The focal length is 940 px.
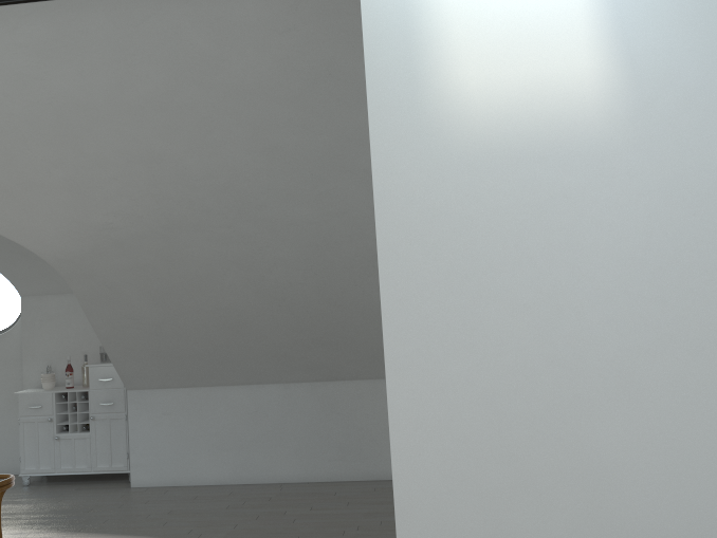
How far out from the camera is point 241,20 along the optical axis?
5487 millimetres

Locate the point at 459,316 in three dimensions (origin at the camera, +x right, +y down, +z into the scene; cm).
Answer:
(38, 18, 363)

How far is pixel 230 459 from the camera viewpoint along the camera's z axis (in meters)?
8.84

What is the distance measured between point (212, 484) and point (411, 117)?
6018 mm

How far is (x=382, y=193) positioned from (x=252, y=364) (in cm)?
513

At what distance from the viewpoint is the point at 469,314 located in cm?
362

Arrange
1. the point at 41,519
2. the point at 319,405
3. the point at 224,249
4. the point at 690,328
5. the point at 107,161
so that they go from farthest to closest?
1. the point at 319,405
2. the point at 41,519
3. the point at 224,249
4. the point at 107,161
5. the point at 690,328

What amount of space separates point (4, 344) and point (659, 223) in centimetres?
807

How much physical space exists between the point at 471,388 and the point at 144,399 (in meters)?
5.88

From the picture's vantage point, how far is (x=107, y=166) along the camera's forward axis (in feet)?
21.2

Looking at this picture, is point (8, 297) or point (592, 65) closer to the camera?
point (592, 65)

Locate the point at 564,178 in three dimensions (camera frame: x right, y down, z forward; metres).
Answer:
(0.78, -0.35, 3.61)

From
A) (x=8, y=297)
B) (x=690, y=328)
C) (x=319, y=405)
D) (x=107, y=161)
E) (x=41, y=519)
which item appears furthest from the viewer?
(x=8, y=297)

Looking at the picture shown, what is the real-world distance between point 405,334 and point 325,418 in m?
5.27

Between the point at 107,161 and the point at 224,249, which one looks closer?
the point at 107,161

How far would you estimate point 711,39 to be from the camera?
3.57 metres

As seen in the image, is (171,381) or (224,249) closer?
(224,249)

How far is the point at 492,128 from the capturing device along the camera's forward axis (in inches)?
143

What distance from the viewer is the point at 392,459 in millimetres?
3636

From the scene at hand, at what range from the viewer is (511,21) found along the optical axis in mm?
3630

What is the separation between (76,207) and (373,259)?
7.53 feet

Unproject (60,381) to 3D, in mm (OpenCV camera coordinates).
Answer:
(-3114, 1175, 9712)

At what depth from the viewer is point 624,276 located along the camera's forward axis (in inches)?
141
